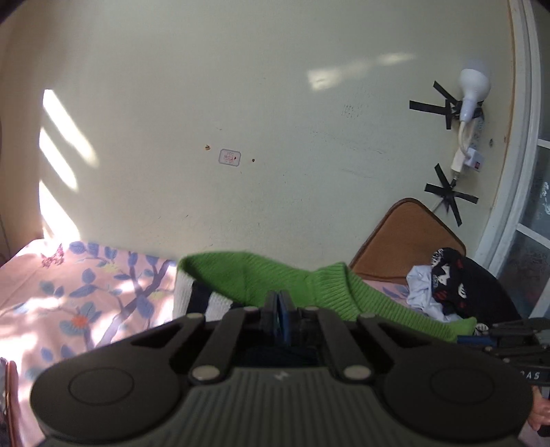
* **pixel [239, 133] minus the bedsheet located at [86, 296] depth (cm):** 9.1
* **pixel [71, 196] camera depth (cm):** 34.8
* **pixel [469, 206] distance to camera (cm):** 55.5
